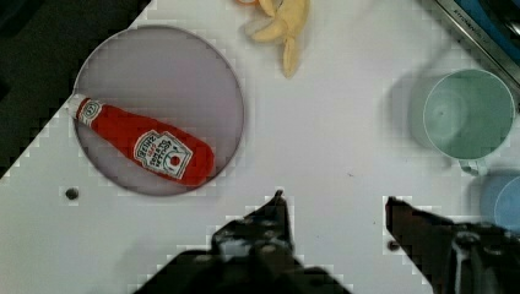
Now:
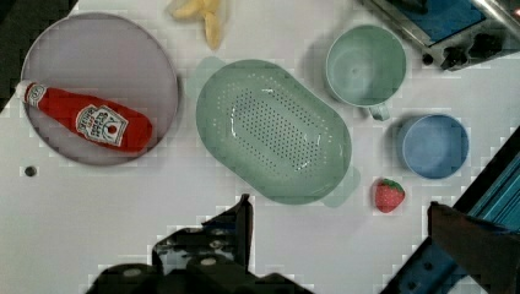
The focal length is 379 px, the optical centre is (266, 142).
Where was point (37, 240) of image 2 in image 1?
out of view
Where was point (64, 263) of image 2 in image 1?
out of view
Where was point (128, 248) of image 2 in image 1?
out of view
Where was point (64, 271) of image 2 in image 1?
out of view
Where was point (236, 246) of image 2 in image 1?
on the gripper
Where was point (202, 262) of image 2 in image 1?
on the gripper
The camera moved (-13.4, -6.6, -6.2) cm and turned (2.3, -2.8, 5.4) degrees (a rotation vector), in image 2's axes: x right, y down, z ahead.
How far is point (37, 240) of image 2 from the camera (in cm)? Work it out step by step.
Same point in image 1: out of view, so can't triangulate
Depth by eye ≈ 61.3 cm
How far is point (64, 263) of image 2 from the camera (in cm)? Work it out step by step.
Same point in image 1: out of view, so can't triangulate
Depth by eye ≈ 61.3 cm
